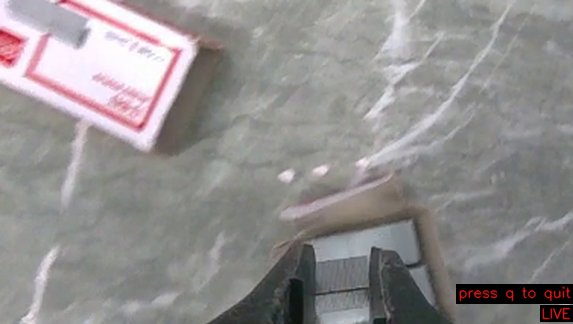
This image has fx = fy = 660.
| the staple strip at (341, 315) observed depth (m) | 0.198 |
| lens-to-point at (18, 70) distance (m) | 0.214 |
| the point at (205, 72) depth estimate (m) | 0.209 |
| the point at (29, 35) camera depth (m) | 0.214 |
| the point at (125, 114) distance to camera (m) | 0.203 |
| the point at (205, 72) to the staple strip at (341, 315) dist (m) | 0.085 |
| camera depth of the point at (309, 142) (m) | 0.208 |
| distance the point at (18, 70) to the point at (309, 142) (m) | 0.091 |
